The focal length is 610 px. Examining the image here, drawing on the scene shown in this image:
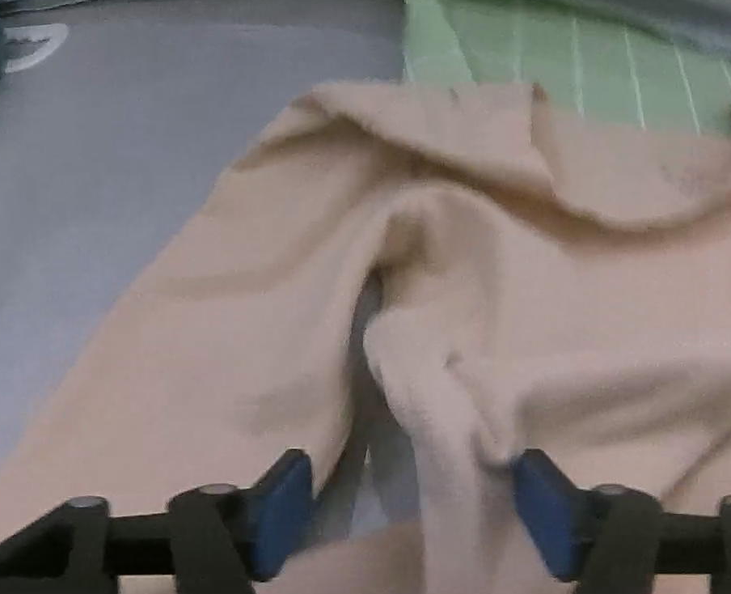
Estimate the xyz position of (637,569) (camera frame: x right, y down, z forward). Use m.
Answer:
(0.036, 0.036, 0.068)

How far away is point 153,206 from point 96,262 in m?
0.037

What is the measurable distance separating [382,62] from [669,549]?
11.45 inches

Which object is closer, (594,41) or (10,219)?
(10,219)

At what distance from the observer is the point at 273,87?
305 mm

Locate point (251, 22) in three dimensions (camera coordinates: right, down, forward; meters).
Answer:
(-0.072, -0.170, 0.341)

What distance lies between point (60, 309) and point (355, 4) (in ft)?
0.829

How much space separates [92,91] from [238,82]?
0.298 feet

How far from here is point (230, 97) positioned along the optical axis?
0.993ft

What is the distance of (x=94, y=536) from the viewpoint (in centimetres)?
8.0

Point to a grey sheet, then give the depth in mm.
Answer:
(92, 186), 272 mm

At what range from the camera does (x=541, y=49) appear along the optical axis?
32.4 centimetres

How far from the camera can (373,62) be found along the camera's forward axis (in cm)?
31.4

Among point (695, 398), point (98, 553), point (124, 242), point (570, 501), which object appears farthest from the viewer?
point (124, 242)

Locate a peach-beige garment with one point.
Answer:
[618, 283]

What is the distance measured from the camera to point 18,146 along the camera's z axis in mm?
293

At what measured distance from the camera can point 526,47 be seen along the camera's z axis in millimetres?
325

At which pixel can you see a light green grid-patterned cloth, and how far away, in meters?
(642, 73), 0.316 meters

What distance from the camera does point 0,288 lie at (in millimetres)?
242

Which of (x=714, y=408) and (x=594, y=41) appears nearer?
(x=714, y=408)
